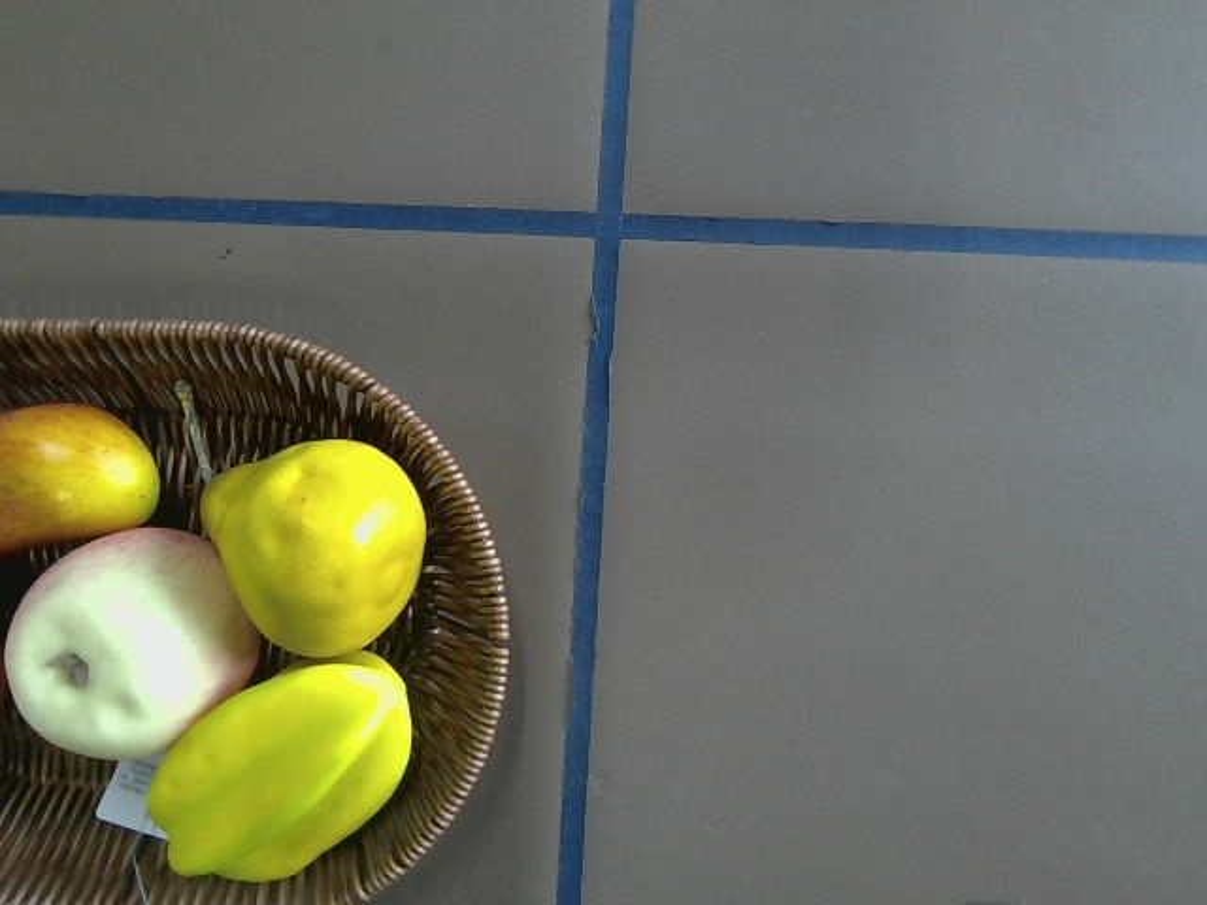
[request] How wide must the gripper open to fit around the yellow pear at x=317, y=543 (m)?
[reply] Best guess: 0.067 meters.
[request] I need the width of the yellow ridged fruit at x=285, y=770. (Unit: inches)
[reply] 2.6 inches wide.
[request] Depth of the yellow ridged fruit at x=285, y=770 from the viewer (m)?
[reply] Somewhere near 0.294 meters.
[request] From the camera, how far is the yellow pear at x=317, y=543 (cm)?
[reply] About 28.1 centimeters.
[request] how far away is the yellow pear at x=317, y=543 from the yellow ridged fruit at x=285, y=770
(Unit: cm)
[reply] Looks like 8.1 centimeters.
